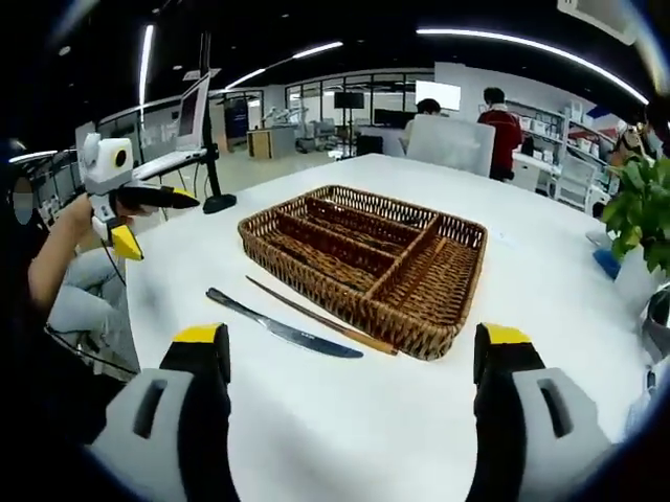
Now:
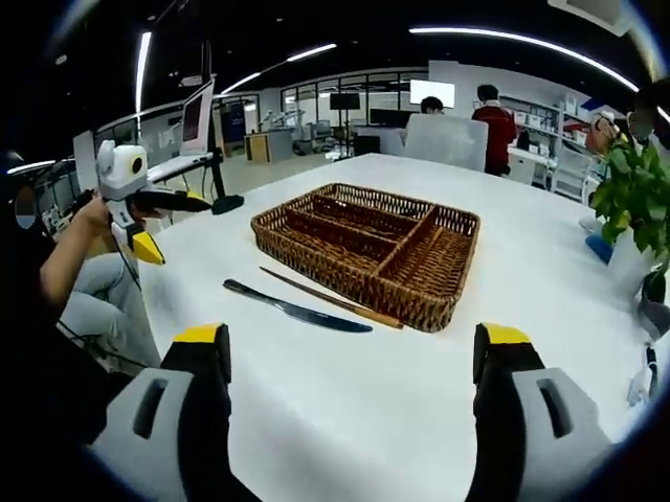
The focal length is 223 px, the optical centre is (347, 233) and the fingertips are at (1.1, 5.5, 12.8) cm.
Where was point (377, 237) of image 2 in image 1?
[373, 250]
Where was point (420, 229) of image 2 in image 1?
[421, 241]
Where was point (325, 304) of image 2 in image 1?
[312, 323]
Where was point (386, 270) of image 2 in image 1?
[382, 288]
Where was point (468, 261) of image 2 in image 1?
[473, 282]
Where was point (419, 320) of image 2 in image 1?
[415, 348]
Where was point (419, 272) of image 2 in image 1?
[418, 289]
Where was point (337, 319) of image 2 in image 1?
[325, 342]
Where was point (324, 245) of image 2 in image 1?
[315, 254]
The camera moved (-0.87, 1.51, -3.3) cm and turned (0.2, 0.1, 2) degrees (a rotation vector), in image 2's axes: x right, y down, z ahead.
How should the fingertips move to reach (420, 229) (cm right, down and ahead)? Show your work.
Same point in image 1: (421, 241)
Lens distortion: small
Without the rotation = (421, 241) rotated by (-0.2, -0.1, -2) degrees = (421, 239)
Shift in y = 239 - 229 = 10 px
Pixels from centre = 239 - 233 = 6 px
Depth = (focal length * move down - pixels from centre * move ahead) / shift = (223 * 1.51 - 6 * (-3.3)) / 10 = (336.73 - (-19.8)) / 10 = 356.53 / 10 = 35.7 cm
Right of the camera: about 12.2 cm
Down from the camera: about -0.7 cm
From the fingertips = (right, down, depth) - fingertips = (12.2, -0.7, 35.7) - (1.1, 5.5, 12.8) = (11.1, -6.2, 22.9) cm
Would closing now pinch that exact spot? no
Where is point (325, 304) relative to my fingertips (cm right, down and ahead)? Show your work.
Same point in image 1: (312, 323)
Lens distortion: too large to triangulate
Depth by eye: about 26.9 cm
Right of the camera: about -2.8 cm
Down from the camera: about 9.0 cm
From the fingertips = (right, down, depth) - fingertips = (-2.8, 9.0, 26.9) - (1.1, 5.5, 12.8) = (-3.9, 3.5, 14.1) cm
Would closing now pinch that exact spot? no
